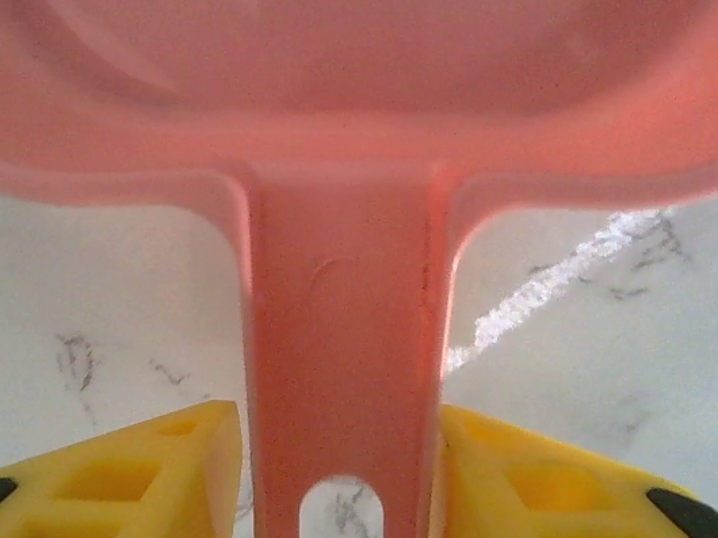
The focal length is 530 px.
Comparing how far the pink dustpan at (329,25) and the point at (615,396) are from the camera, the nearer is the pink dustpan at (329,25).
From the lens, the point at (400,465) is about 84 mm away.
The estimated depth of the point at (694,63) from the camera is 94 mm.
The pink dustpan at (329,25) and the point at (694,63) are 63 mm apart.
The point at (614,236) and the point at (615,396) sit about 36 mm from each other.
As for the point at (459,45) and the point at (691,473), the farther away is the point at (691,473).
